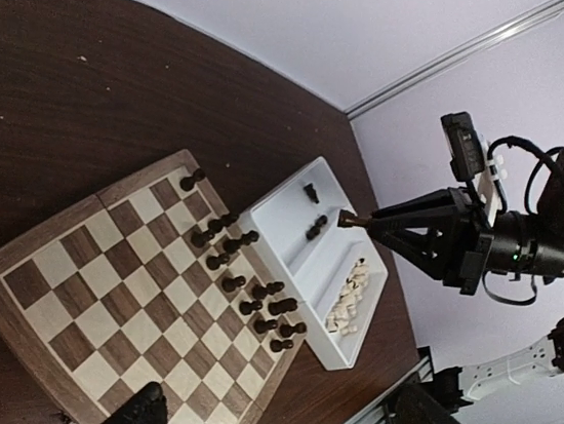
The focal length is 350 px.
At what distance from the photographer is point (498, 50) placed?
2.471 feet

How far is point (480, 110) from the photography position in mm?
785

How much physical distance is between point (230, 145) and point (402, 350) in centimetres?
57.2

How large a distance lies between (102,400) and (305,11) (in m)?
0.714

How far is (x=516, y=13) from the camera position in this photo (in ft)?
2.237

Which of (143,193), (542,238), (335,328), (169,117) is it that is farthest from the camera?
(335,328)

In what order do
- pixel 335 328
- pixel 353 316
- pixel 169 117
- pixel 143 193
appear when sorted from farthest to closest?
pixel 353 316 > pixel 335 328 > pixel 169 117 > pixel 143 193

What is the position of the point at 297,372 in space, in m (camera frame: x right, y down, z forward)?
(0.022, 0.219, 0.438)

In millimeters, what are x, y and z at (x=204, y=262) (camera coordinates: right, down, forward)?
(-84, 54, 364)

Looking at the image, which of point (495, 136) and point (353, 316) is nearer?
point (353, 316)

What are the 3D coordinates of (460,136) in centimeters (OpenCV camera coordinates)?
(13.9, -6.0, 24.1)

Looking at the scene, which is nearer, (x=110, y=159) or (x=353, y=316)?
(x=110, y=159)

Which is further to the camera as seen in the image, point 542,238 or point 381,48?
point 381,48

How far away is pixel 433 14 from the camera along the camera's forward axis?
0.684 meters

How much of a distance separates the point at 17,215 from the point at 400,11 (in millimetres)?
797

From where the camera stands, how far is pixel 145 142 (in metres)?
0.392

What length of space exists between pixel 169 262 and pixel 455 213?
0.885ft

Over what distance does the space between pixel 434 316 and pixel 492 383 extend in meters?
0.346

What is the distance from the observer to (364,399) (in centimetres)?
52.9

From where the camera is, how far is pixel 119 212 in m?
0.306

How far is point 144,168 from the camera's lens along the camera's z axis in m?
0.347

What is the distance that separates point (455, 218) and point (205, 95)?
0.410 m

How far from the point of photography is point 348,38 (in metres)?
0.723
